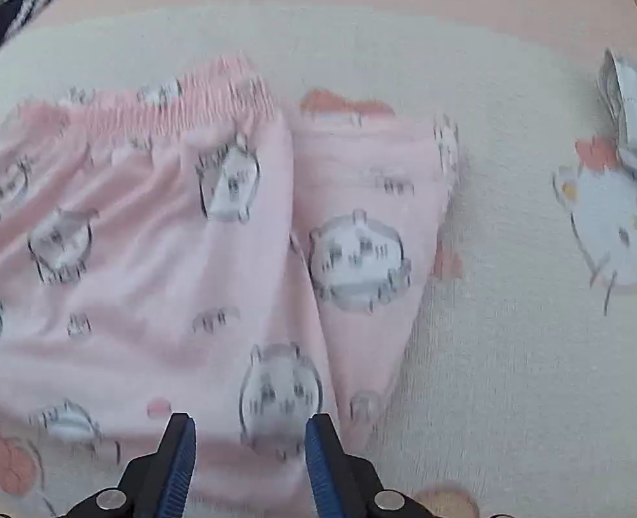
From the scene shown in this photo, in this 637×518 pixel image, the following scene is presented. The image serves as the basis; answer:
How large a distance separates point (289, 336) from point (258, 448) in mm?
45

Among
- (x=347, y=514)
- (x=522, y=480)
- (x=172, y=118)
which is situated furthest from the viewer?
(x=172, y=118)

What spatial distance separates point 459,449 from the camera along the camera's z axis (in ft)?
0.498

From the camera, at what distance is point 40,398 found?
0.140 metres

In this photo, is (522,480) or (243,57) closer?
(522,480)

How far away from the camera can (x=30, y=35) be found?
28.0 cm

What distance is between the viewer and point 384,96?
0.233 meters

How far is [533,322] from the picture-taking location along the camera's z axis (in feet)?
0.582

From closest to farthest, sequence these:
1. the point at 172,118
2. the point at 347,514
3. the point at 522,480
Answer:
1. the point at 347,514
2. the point at 522,480
3. the point at 172,118

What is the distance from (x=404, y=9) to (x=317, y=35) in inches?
3.66

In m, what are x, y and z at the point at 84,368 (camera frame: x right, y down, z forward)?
(-0.103, 0.046, 0.148)

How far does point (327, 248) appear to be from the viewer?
181mm

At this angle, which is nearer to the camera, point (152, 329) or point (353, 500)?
point (353, 500)

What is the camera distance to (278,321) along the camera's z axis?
0.497 feet

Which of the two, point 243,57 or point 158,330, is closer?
point 158,330

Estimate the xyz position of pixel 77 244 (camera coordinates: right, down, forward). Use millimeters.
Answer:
(-120, -12, 174)

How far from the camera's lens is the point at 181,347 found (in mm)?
153

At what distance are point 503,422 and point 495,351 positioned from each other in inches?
1.30

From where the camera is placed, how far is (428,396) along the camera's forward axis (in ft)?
0.528

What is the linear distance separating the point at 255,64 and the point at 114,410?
8.84 inches

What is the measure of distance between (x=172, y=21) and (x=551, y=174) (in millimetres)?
298

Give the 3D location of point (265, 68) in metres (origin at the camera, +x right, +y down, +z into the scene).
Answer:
(-0.029, -0.128, 0.241)

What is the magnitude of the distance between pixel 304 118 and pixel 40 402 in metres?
0.204
